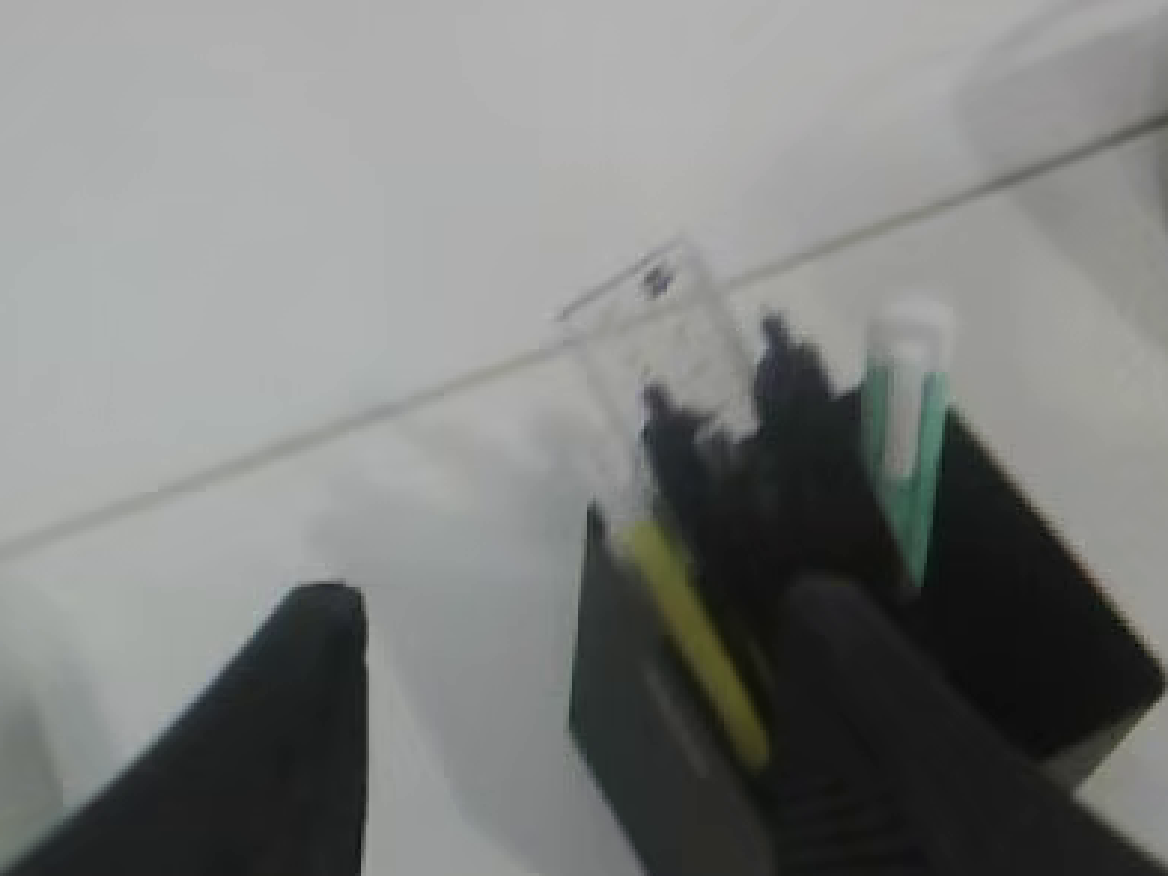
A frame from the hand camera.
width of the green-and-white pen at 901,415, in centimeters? Something like 1.5 cm.
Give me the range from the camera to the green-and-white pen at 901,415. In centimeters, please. Close to 26.6 cm.
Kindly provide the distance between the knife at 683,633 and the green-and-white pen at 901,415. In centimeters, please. Somewhere around 5.6 cm.
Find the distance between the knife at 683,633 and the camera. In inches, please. Its depth is about 9.9 in.
